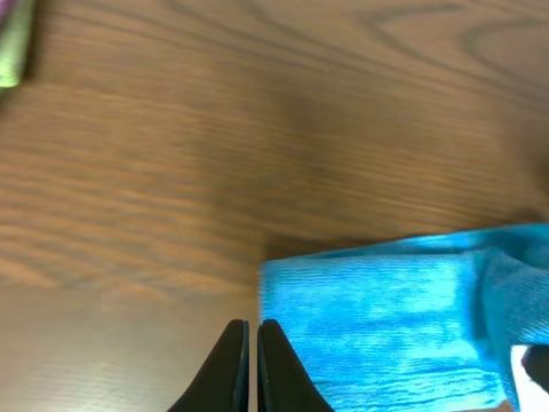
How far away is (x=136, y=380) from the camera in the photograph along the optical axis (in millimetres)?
226

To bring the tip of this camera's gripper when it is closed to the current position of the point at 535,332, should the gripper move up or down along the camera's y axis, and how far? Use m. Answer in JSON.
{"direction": "down", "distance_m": 0.029}

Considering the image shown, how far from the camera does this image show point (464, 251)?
11.10 inches

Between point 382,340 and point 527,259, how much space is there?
125 millimetres

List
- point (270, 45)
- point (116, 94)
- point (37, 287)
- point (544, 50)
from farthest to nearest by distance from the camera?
point (544, 50) → point (270, 45) → point (116, 94) → point (37, 287)

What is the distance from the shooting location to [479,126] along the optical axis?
32.0 centimetres

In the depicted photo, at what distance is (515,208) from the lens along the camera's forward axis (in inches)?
12.06

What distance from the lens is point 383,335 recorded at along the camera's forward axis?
0.825 feet

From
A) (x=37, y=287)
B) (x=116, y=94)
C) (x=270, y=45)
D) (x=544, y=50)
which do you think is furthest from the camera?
(x=544, y=50)

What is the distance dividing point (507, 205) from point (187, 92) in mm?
267

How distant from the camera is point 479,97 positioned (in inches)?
12.89

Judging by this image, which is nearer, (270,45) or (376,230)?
(376,230)

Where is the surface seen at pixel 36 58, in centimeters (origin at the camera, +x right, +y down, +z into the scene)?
(-17.7, -10.9, 26.3)

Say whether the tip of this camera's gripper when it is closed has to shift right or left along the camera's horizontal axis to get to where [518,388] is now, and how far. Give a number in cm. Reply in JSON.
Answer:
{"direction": "right", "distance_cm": 13.2}

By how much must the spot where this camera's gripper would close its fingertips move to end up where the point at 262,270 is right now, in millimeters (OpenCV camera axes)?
(-2, 10, 160)

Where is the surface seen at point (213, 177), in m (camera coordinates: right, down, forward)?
(-0.044, -0.020, 0.266)

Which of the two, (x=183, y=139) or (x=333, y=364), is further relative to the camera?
(x=183, y=139)

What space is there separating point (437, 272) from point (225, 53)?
229 mm

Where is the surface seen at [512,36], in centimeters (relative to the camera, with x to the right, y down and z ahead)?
(21.8, -15.6, 35.2)

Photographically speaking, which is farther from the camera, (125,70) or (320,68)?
(320,68)

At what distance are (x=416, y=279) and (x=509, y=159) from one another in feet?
0.464

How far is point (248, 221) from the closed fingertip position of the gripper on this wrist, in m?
0.171

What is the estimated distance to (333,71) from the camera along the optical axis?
307 millimetres

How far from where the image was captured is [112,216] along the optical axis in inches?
9.70

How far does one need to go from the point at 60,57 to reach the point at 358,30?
9.51 inches

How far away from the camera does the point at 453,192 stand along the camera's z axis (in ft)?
0.983

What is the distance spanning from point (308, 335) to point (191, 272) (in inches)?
3.44
